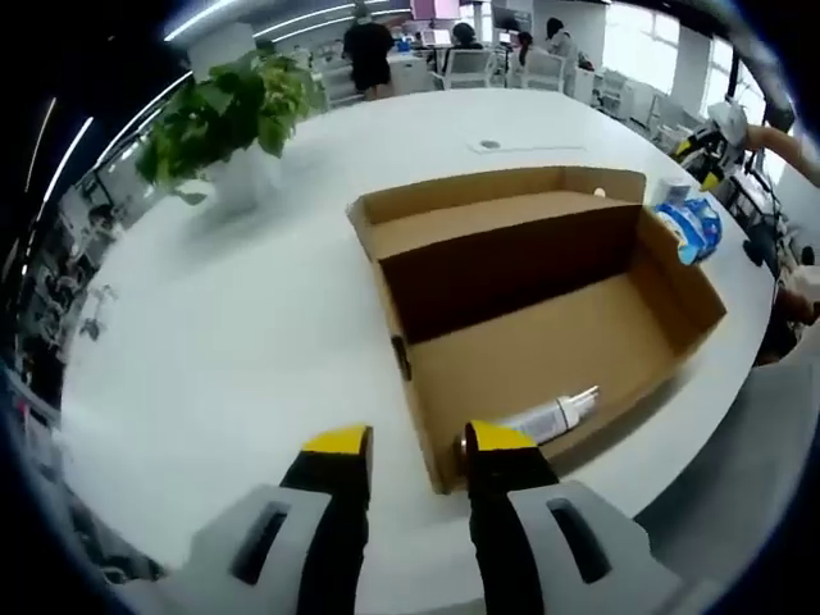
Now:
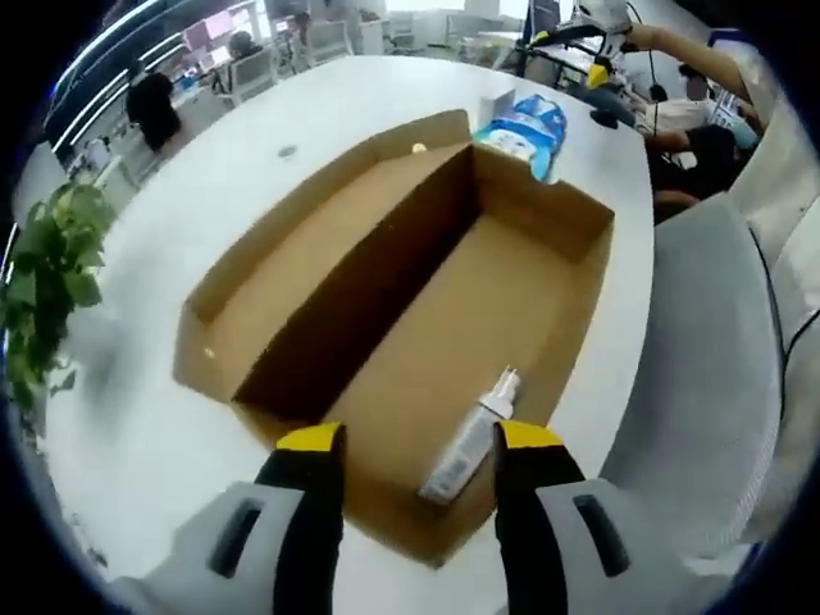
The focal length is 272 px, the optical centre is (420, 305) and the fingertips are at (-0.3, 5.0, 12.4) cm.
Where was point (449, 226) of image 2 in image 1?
[594, 263]
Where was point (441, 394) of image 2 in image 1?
[528, 380]
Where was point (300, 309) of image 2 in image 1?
[456, 240]
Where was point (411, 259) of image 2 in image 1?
[556, 267]
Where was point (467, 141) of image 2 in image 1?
[638, 202]
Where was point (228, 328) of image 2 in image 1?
[388, 231]
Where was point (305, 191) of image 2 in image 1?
[496, 177]
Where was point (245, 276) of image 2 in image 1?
[419, 208]
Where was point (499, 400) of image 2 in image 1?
[572, 408]
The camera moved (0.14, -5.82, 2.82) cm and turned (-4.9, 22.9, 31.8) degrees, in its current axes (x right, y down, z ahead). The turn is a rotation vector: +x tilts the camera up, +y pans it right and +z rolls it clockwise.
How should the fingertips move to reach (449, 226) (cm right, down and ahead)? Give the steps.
Same point in image 1: (594, 263)
Lens distortion: too large to triangulate
Depth ≈ 26.6 cm
Right of the camera ≈ 2.9 cm
Down from the camera ≈ -8.0 cm
Offset = (right, down, depth) - fingertips = (2.9, -8.0, 26.6) - (-0.3, 5.0, 12.4) = (3.2, -13.0, 14.2) cm
Between the fingers? no
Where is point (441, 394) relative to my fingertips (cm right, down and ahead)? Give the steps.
Same point in image 1: (528, 380)
Lens distortion: small
With the camera's turn undone = (528, 380) rotated by (4.9, -22.9, -31.8) degrees = (433, 318)
Disparity in y = 318 - 394 = -76 px
Pixels from centre = 318 - 305 = 13 px
Depth = (focal length · move down - pixels from centre · move ahead) / disparity = (272 · (-5.82) - 13 · 2.82) / (-76) = (-1583.04 - 36.66) / (-76) = -1619.7 / (-76) = 21.3 cm
Right of the camera ≈ 1.7 cm
Down from the camera ≈ 7.3 cm
Offset = (right, down, depth) - fingertips = (1.7, 7.3, 21.3) - (-0.3, 5.0, 12.4) = (2.0, 2.3, 8.9) cm
Between the fingers? no
